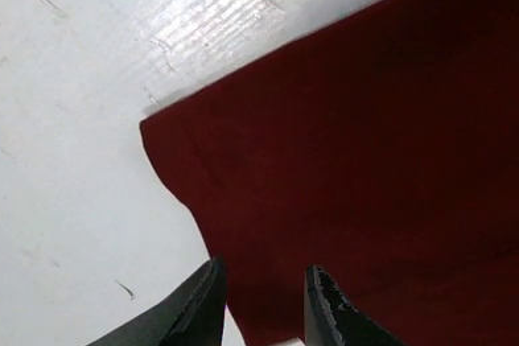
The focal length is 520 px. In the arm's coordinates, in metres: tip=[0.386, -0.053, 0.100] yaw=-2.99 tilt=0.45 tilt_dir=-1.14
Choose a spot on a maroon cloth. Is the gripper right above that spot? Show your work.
Maroon cloth: pixel (485, 147)
Going straight down, the gripper lands at: (297, 170)
Gap right in the image ≈ 0.076 m
Gap up in the image ≈ 0.015 m
Image right, in the arm's axes = (cos(yaw), sin(yaw)) = (cos(-2.99), sin(-2.99)) = (-0.989, -0.151)
Image up, in the arm's axes = (-sin(yaw), cos(yaw)) = (0.151, -0.989)
Move = gap right × image right + gap up × image up = 0.076 × (-0.989, -0.151) + 0.015 × (0.151, -0.989) = (-0.073, -0.026) m
New position = tip + move = (0.386, -0.053) + (-0.073, -0.026) = (0.313, -0.079) m
Length of the move = √((-0.073)² + (-0.026)²) = 0.077 m
Lined up (within 0.02 m)? 0.077 ≥ 0.02, so no
